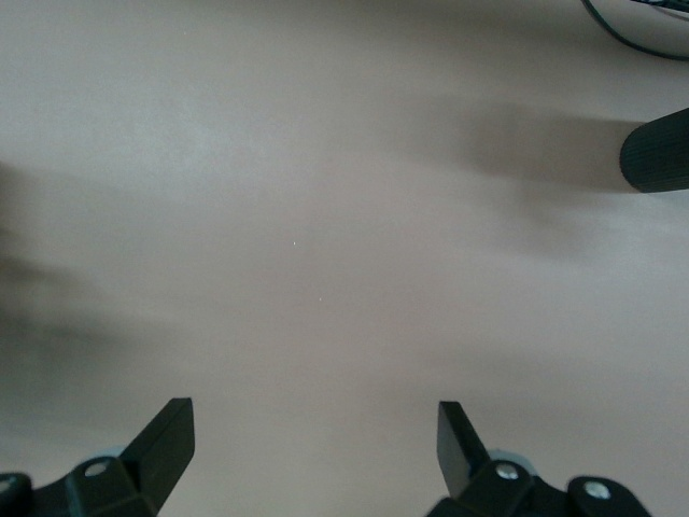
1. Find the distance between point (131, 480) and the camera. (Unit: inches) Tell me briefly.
In this image, the depth of point (131, 480) is roughly 4 in.
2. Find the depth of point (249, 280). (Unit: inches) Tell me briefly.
From where the picture was taken, point (249, 280) is about 23 in away.
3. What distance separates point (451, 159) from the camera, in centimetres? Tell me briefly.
The range from the camera to point (451, 159) is 57 cm.
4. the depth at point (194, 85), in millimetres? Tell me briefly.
Point (194, 85) appears at a camera distance of 563 mm.
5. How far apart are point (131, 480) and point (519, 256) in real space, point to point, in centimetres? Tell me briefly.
Measured in 3D, the distance from point (131, 480) to point (519, 256) is 56 cm.
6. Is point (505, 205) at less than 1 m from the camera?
yes
